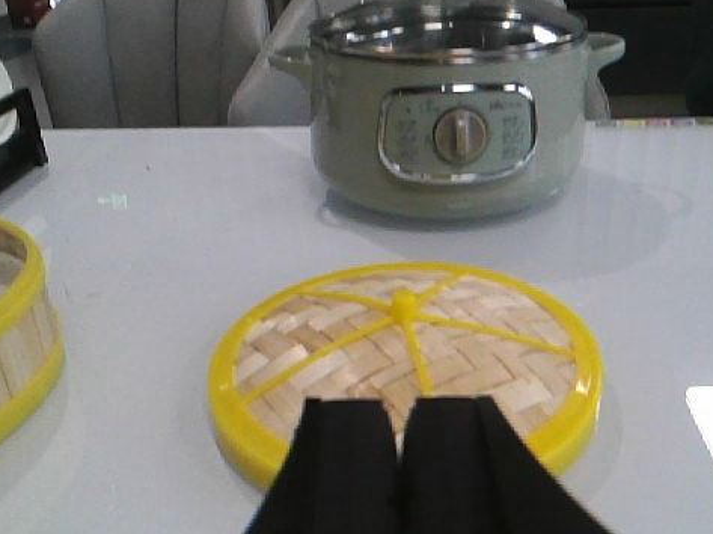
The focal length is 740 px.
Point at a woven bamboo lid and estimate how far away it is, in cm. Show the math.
Pixel: (394, 334)
Edge pixels: (210, 380), (599, 362)
Size in pixels = sqrt((599 - 210)**2 + (380 - 362)**2) = 389 px
Real size ~ 21.4 cm
Distance from the camera = focal length * real size / size in pixels = 740 * 21.4 / 389 = 40.7 cm
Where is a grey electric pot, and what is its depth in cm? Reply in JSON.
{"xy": [448, 85], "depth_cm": 55.1}
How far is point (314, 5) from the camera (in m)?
0.99
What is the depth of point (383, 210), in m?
0.61
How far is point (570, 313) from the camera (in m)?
0.46
